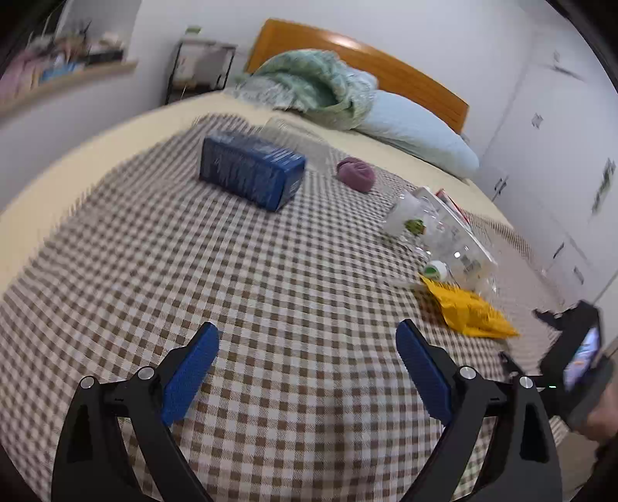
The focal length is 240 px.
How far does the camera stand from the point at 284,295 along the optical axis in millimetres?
197

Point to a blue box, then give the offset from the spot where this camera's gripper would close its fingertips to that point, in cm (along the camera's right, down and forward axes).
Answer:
[251, 170], offset (-5.9, -13.3, 11.5)

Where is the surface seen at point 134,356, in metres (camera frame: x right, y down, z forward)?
(-0.113, 0.064, 0.118)

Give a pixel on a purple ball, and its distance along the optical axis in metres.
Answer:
[355, 175], 0.400 metres

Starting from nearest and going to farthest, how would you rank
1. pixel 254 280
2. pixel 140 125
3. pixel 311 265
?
pixel 254 280
pixel 311 265
pixel 140 125

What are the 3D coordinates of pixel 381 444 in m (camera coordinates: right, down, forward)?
(0.053, 0.129, 0.123)

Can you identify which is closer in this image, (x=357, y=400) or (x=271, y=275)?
(x=357, y=400)

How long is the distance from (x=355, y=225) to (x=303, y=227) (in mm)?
82

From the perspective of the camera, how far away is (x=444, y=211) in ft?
1.12

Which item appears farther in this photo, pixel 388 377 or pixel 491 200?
pixel 491 200

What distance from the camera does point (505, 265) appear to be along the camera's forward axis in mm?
485

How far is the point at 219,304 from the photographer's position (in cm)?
17.0

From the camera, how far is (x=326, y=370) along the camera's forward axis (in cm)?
15.8

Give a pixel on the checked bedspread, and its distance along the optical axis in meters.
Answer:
(240, 278), 0.194 meters

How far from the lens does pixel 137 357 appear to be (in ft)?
0.39

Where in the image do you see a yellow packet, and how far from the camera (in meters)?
(469, 311), 0.220 meters

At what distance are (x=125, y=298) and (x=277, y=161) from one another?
20.1 cm

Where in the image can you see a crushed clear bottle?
(443, 235)

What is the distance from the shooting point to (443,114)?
139.3 cm

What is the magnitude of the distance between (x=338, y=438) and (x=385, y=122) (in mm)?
1155

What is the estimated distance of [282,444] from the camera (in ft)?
0.37

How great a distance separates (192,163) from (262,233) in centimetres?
16.9
